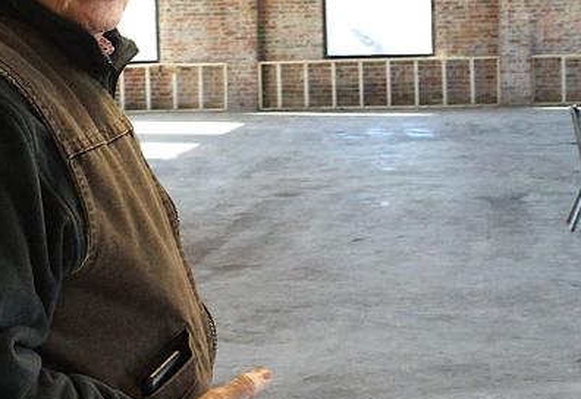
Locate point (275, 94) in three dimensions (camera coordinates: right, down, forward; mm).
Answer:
(-251, -1724, 21745)

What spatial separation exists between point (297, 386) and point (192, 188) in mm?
6588

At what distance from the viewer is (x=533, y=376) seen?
573 cm

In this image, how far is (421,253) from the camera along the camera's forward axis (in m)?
8.70

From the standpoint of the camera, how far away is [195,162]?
1431 cm

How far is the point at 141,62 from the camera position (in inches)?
865

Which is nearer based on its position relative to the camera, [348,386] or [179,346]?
[179,346]

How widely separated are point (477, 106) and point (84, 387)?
1956 cm

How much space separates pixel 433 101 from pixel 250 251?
41.4 feet

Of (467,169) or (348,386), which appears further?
(467,169)

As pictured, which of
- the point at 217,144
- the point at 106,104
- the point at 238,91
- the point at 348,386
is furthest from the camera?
the point at 238,91

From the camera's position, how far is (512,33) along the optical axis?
2059 cm

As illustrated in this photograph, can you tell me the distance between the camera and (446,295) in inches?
292

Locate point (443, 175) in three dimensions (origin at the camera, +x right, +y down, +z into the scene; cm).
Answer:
(145, -23, 1244)

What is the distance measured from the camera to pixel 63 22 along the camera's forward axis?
1.64m

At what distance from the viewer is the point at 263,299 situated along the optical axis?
7.54 m

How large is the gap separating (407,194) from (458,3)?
1036 centimetres

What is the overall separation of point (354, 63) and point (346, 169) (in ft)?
27.5

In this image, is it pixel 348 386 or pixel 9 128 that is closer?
pixel 9 128

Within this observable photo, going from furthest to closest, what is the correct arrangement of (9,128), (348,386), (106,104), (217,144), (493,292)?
(217,144), (493,292), (348,386), (106,104), (9,128)

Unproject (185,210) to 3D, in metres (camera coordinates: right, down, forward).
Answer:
(-0.85, 0.09, 10.90)

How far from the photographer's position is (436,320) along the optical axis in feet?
22.4

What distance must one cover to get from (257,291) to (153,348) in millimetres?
6171
